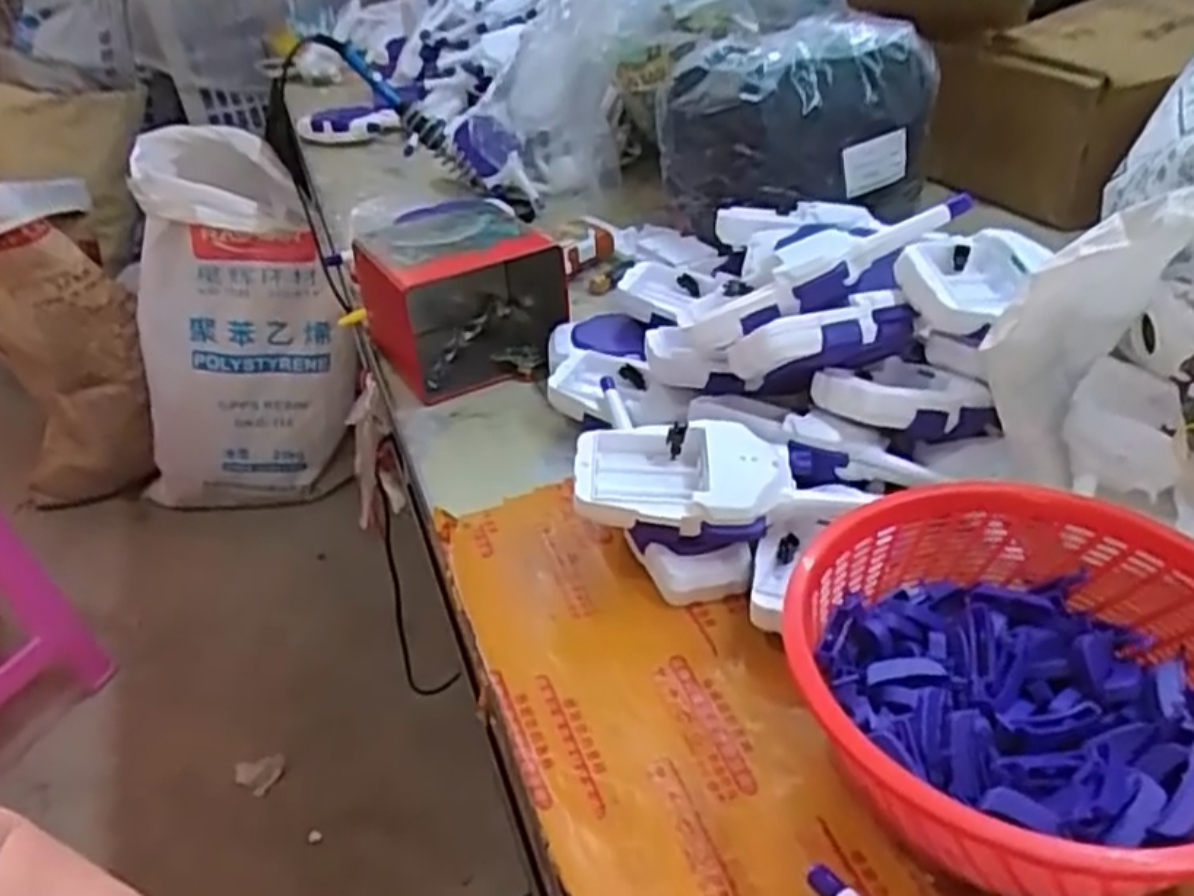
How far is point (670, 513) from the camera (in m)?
0.450
